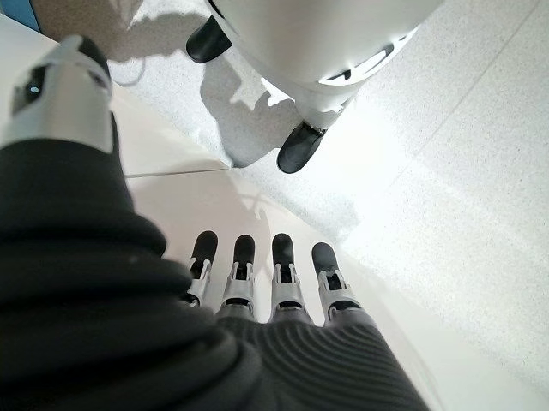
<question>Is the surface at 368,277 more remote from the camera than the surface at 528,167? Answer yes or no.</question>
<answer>no</answer>
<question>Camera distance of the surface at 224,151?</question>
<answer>60.1 cm.</answer>
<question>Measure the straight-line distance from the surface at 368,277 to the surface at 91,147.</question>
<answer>Estimated: 46.8 cm.</answer>
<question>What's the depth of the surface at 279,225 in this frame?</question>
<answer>The depth is 35.5 cm.</answer>
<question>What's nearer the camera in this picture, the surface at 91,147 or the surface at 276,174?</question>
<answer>The surface at 91,147 is closer to the camera.</answer>
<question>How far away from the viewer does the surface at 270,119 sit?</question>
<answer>That's 59.0 cm.</answer>
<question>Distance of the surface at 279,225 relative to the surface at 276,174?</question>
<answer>It's about 25.5 cm.</answer>
